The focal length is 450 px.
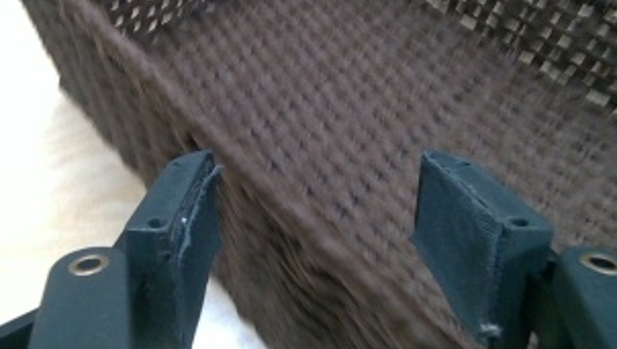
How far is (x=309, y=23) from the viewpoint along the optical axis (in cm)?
31.8

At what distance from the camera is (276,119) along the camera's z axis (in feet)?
0.886

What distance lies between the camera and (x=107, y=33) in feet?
0.487

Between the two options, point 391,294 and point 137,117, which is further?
point 137,117

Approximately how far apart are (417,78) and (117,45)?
0.206 m

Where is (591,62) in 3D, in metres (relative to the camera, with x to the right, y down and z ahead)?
(0.180, -0.072, 0.296)

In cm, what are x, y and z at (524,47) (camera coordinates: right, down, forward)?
(14.8, -8.8, 31.6)

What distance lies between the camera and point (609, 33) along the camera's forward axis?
11.19 inches

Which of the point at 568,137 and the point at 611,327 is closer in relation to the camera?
the point at 611,327

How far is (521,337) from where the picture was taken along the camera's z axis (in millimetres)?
80

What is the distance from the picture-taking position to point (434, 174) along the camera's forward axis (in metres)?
0.096

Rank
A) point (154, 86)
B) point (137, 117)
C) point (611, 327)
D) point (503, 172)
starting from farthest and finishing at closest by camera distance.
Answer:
point (503, 172) → point (137, 117) → point (154, 86) → point (611, 327)

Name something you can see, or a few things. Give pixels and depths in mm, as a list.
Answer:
- basket [248,168]: 99 mm

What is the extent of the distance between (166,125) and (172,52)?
16.3cm

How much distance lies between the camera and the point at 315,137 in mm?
266

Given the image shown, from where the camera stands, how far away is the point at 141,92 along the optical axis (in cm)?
15.0

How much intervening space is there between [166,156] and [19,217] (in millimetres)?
116

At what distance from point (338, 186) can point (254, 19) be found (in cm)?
14.7
